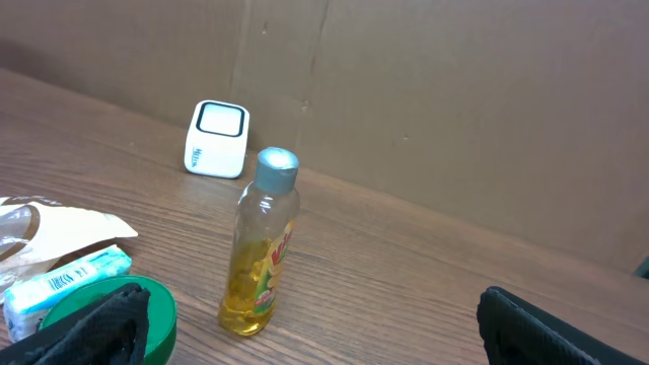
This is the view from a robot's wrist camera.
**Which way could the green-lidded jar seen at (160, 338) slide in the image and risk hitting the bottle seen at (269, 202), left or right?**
right

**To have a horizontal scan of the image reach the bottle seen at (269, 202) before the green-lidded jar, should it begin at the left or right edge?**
right

